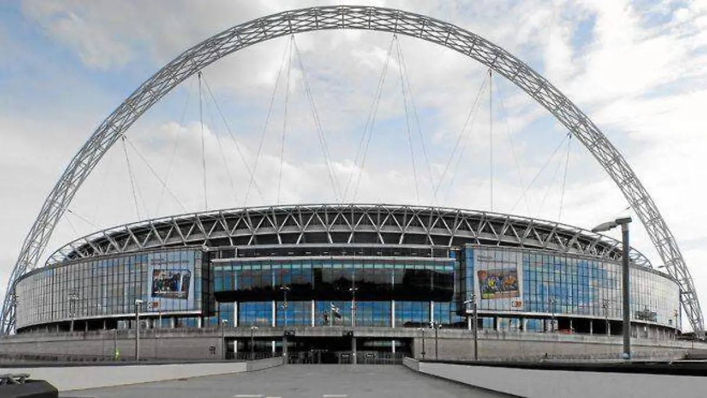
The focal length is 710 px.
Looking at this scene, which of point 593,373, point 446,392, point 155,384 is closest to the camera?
point 593,373

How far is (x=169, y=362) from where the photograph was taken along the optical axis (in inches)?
1623

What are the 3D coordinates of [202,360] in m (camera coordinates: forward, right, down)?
(51.12, -10.82, 11.61)

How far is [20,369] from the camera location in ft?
80.3

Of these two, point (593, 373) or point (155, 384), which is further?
point (155, 384)

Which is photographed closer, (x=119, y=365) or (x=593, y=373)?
(x=593, y=373)

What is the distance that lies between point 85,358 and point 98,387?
172 ft

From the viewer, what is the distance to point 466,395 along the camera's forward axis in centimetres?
2600

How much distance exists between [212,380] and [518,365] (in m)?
22.2

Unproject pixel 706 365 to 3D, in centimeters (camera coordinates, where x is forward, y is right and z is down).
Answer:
(1155, 573, 271)

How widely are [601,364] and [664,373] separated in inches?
126

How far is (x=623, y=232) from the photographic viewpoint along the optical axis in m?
28.1

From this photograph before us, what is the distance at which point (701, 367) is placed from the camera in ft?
38.1

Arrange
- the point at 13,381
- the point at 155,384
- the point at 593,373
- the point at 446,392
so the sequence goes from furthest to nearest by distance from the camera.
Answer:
the point at 155,384 → the point at 446,392 → the point at 593,373 → the point at 13,381

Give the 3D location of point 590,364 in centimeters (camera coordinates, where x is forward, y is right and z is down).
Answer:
(1667, 555, 388)

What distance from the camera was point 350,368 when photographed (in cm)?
7138

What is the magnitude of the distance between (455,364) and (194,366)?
675 inches

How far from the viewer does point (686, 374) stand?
11.9m

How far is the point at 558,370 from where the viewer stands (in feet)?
61.9

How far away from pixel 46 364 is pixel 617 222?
73.7 ft

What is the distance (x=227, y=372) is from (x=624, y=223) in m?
35.7

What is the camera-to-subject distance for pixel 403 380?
132ft
